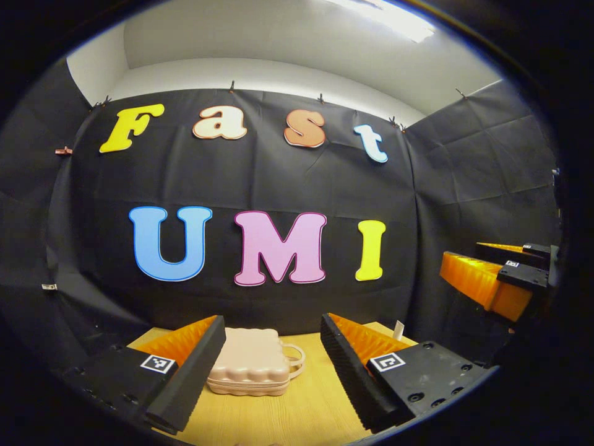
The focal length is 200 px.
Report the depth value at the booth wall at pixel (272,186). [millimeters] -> The booth wall at pixel (272,186) appears at a camera distance of 802 mm.
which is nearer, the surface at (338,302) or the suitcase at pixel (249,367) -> Measured from the camera, the closer of the surface at (338,302) and the suitcase at pixel (249,367) is the suitcase at pixel (249,367).
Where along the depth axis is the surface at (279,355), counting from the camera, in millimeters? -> The surface at (279,355) is at a depth of 399 mm.
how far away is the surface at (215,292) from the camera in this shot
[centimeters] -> From the viewpoint of this photo, the surface at (215,292) is 69.4 cm away.
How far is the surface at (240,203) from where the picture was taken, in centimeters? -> Measured from the camera, the surface at (240,203) is 75.0 cm away.
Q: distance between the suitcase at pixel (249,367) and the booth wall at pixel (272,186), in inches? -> The distance of the suitcase at pixel (249,367) from the booth wall at pixel (272,186) is about 28.2 in.
